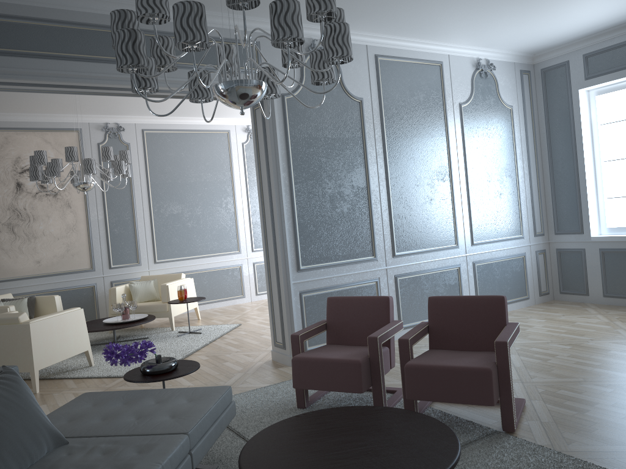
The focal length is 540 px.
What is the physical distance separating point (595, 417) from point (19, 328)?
404 centimetres

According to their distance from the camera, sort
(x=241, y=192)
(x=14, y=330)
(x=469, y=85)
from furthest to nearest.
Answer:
(x=241, y=192), (x=469, y=85), (x=14, y=330)

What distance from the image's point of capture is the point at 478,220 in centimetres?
551

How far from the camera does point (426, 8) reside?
4.30 metres

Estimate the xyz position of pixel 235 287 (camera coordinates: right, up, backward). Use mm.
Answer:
(-1150, -920, -7999)

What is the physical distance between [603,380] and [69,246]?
6026 millimetres

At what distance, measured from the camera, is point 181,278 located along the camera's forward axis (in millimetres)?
6868

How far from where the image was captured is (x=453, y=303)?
3188 millimetres

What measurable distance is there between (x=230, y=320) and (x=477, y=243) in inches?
122

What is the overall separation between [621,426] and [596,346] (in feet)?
5.14

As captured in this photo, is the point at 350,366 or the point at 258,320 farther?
the point at 258,320

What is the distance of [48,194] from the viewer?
674 centimetres

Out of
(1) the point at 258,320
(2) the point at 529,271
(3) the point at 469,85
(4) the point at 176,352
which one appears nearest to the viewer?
(4) the point at 176,352

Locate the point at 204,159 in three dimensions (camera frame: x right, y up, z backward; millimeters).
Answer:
(-1567, 954, -7827)

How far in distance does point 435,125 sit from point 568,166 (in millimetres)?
1702

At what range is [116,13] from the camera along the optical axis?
216 cm

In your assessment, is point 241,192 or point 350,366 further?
point 241,192

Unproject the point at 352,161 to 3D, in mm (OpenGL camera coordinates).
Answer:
(342, 552, -4701)

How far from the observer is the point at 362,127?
4.77 m

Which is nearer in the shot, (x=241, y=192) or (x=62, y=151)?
(x=62, y=151)

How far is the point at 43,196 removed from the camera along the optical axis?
22.0ft

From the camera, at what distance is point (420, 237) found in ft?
16.7

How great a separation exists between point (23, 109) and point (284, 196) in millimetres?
3908
